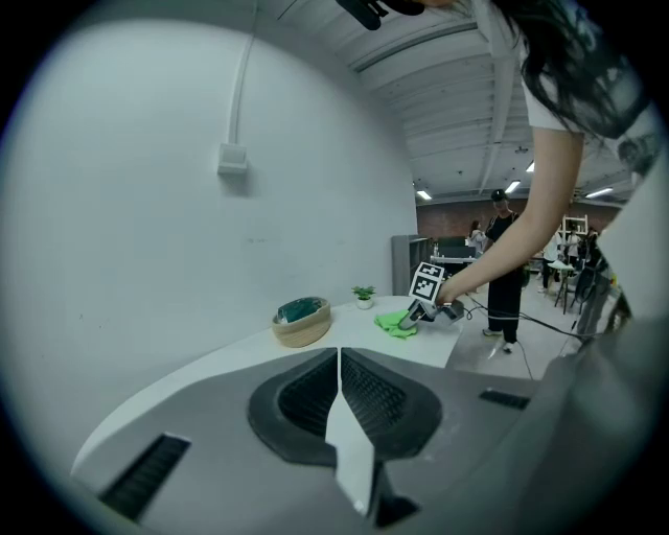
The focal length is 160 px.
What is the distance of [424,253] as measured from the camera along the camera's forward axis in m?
1.597

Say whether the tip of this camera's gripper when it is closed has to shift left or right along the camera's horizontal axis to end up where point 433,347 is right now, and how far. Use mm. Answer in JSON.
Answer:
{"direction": "right", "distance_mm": 252}

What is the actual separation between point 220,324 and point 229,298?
0.089 m

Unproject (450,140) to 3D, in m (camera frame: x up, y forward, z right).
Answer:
(2.076, 1.792, 1.854)

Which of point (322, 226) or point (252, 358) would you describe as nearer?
point (252, 358)

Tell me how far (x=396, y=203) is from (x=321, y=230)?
0.968m

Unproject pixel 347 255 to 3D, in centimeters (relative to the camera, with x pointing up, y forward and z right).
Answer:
(6.8, 83.9, 6.4)

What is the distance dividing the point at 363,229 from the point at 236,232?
0.702 metres

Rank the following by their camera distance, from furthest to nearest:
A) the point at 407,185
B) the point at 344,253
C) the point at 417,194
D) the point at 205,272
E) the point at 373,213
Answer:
the point at 417,194 > the point at 407,185 > the point at 373,213 > the point at 344,253 > the point at 205,272

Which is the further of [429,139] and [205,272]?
[429,139]

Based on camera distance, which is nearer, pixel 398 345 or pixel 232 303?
pixel 398 345

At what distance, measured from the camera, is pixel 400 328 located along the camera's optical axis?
437 mm

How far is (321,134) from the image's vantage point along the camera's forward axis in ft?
2.150

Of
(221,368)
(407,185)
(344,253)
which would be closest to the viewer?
(221,368)

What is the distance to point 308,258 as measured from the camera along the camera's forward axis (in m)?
0.658

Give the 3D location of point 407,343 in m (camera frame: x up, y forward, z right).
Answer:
(-0.211, 0.394, 0.200)

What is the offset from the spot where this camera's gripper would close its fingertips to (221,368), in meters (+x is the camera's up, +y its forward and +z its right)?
(-0.218, 0.217, -0.318)

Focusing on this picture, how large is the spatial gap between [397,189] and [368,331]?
1367 millimetres

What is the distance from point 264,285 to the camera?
0.525 metres

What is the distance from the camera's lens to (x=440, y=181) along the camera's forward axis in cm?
362.5

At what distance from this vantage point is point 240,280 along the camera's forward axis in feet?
1.520

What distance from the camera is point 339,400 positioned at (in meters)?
0.249

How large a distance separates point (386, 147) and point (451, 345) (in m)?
1.542

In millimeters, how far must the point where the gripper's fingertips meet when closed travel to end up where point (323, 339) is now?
389

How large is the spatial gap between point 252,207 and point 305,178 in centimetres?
27.6

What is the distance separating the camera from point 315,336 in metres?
0.449

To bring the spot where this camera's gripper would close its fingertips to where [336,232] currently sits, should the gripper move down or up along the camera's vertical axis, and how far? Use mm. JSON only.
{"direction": "up", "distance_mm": 230}
